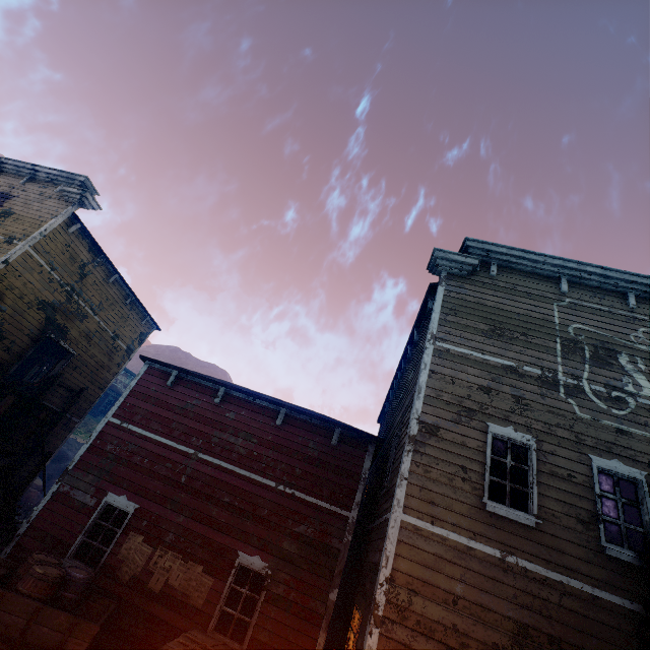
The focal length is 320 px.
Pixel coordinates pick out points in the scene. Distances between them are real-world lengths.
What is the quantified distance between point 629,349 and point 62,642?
13.3m

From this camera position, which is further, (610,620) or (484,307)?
(484,307)

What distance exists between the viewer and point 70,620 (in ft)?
19.1

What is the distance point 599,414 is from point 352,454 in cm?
596

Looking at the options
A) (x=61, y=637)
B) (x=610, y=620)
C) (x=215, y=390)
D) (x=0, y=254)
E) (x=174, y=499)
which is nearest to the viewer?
(x=610, y=620)

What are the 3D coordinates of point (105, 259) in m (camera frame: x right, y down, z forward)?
(-10.10, -3.01, 14.92)

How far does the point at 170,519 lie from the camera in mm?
8492

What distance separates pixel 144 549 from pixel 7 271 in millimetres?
10551

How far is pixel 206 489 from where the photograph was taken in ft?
29.2

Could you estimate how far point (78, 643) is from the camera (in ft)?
18.8

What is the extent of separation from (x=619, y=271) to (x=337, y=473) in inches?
382

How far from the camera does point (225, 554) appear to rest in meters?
8.07

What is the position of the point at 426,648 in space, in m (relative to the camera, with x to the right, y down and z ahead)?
(1.55, 4.97, 5.00)

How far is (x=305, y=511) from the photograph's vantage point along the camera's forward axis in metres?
8.59

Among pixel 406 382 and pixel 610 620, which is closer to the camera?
pixel 610 620

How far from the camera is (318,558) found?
8016 millimetres

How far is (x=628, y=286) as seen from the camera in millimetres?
8992

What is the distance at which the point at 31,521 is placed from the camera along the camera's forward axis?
8469 mm

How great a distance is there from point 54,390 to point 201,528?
10.9m

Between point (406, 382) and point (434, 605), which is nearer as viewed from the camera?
point (434, 605)

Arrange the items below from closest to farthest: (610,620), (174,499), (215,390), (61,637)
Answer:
(610,620) < (61,637) < (174,499) < (215,390)

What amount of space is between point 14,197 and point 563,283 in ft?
66.8

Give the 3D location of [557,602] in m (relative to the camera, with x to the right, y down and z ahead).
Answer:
(3.78, 4.53, 5.30)
